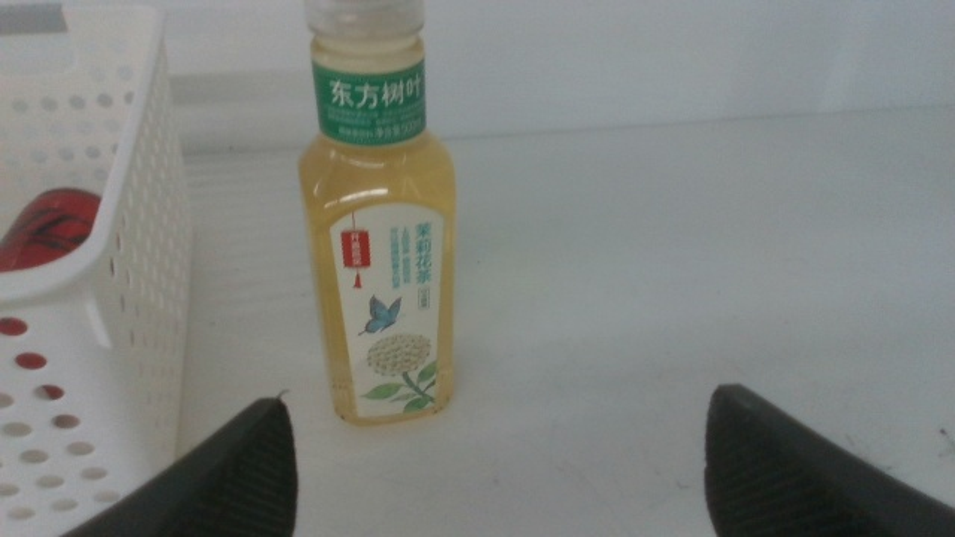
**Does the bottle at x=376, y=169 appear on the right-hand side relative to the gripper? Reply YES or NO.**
NO.

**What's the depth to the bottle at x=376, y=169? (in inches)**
9.7 inches.

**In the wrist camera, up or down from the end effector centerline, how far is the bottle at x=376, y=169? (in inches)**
0.5 inches up.

